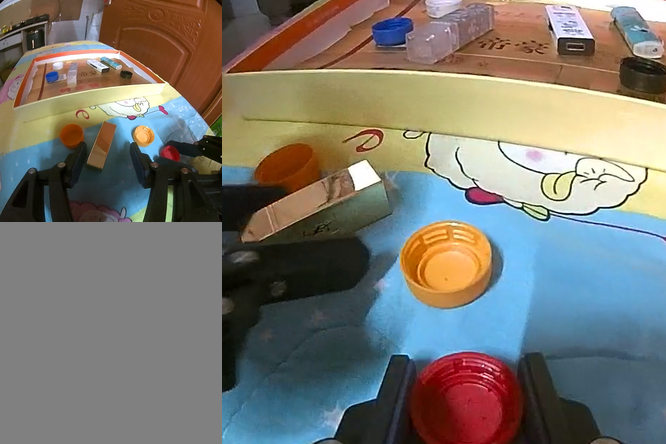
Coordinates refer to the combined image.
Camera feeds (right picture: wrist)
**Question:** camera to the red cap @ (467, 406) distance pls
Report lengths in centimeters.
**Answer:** 11.3 centimeters.

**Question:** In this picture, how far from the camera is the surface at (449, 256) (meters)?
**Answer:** 0.151 meters.

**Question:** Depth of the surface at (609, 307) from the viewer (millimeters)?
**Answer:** 135 millimeters.

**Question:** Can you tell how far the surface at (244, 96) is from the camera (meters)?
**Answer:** 0.237 meters.

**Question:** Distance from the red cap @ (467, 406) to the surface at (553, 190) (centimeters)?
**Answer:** 9.9 centimeters.

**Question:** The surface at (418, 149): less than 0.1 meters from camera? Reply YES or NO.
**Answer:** NO.

